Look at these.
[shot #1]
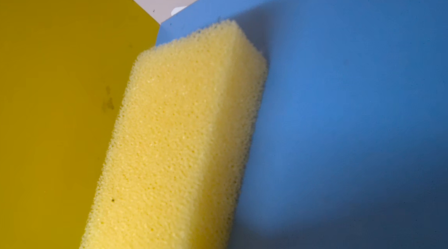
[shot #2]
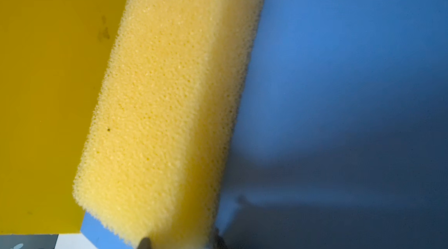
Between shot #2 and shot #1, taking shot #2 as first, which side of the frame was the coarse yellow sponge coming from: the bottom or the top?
The top.
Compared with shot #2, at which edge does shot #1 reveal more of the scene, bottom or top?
Top.
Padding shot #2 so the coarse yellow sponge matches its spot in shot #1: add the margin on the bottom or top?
Top.
